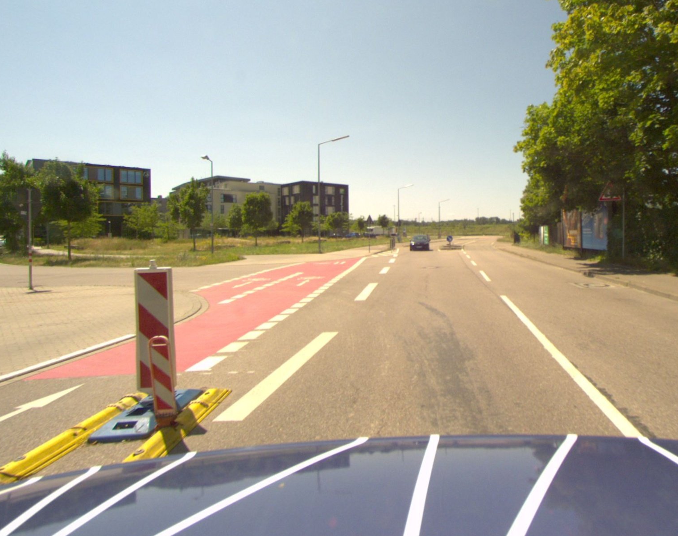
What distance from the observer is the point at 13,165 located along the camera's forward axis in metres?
45.3

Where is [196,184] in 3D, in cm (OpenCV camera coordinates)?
(-1271, -814, 4244)

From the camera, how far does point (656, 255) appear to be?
12.1 meters

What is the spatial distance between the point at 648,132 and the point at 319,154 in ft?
80.2

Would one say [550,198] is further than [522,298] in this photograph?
Yes

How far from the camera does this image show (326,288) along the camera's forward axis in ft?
42.8

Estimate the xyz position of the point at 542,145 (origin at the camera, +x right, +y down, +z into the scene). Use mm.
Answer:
(7601, -4543, 13582)

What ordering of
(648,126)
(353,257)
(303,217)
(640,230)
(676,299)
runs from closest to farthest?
1. (676,299)
2. (648,126)
3. (640,230)
4. (353,257)
5. (303,217)

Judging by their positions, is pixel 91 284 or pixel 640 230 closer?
pixel 640 230

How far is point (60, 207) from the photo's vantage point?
29583 mm

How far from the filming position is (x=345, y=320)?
819cm

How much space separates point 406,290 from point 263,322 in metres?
4.39

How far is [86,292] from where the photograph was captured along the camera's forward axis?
49.9 feet

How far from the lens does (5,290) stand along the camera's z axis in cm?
1683

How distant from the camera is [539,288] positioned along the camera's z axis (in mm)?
10931

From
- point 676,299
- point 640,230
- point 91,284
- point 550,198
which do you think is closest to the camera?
point 676,299

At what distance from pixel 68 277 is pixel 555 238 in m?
27.2

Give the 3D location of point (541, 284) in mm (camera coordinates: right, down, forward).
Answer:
(6341, 579, 11682)

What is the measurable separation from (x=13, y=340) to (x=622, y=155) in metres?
15.6

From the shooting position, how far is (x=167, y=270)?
2262 centimetres

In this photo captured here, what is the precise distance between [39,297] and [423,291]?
11.4 meters

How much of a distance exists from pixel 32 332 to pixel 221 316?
3.12m

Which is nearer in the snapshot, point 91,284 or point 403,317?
point 403,317
